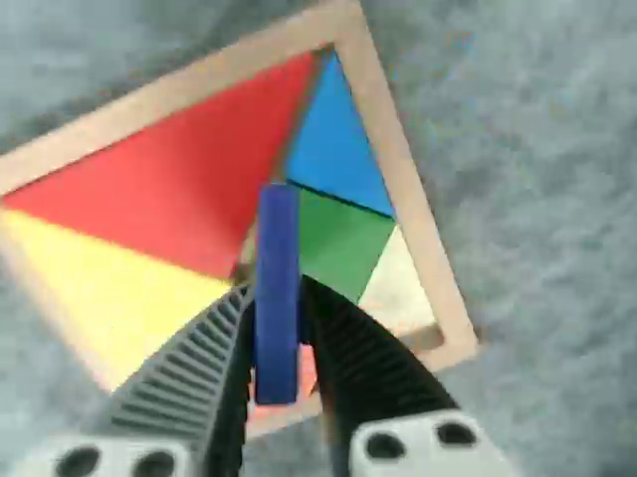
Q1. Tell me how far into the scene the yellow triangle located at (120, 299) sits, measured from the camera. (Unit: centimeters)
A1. 15.1 cm

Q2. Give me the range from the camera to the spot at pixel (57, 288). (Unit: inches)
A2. 5.9 in

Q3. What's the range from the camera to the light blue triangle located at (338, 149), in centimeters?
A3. 12.9 cm

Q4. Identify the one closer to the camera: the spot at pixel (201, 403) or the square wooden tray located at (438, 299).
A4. the spot at pixel (201, 403)

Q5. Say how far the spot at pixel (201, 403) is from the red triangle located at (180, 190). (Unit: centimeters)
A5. 7.0 cm

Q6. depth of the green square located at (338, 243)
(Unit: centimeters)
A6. 14.1 cm

